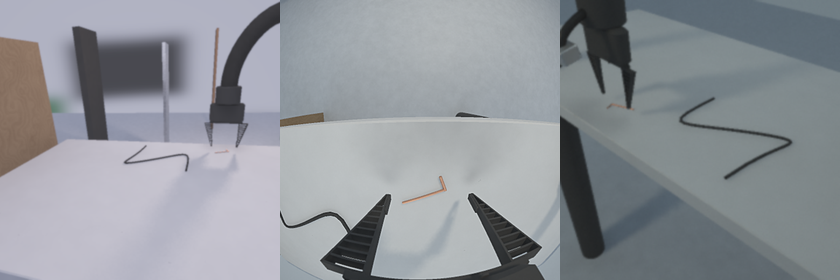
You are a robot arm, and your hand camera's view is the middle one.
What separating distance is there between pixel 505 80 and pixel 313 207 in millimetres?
1181

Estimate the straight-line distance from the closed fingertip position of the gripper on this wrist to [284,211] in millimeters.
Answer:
298

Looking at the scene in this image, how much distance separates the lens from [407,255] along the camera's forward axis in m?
0.18

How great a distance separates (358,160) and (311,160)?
0.07m

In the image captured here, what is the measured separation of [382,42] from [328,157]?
0.94 m

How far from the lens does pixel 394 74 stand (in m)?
0.83

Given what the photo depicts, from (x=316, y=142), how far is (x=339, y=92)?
36.06 inches

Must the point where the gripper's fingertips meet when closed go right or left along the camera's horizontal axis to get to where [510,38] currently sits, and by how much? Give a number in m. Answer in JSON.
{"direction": "right", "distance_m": 0.722}

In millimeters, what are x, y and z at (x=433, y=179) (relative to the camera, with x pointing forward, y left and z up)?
(140, -13, -40)

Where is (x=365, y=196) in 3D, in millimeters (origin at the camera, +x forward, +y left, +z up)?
(144, 61, -65)

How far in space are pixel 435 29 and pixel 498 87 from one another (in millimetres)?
603

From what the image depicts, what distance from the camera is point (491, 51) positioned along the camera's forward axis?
31.19 inches

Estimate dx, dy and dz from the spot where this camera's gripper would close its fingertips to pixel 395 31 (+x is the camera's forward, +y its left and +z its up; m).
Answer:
(0.628, 0.174, 0.793)

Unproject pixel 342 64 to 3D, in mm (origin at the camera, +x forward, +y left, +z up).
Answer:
(795, 545, 543)

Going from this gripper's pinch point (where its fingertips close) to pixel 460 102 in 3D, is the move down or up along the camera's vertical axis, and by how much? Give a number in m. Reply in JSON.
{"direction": "up", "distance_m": 0.299}

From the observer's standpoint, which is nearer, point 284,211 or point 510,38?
point 284,211

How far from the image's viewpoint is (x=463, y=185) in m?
0.14

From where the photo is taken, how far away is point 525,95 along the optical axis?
871 millimetres

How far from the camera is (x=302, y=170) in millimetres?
136

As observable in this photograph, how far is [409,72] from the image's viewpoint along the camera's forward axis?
832mm

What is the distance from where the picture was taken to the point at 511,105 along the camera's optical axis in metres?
0.89

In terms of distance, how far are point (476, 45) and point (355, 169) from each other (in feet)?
3.49

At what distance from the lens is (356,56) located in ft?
2.59
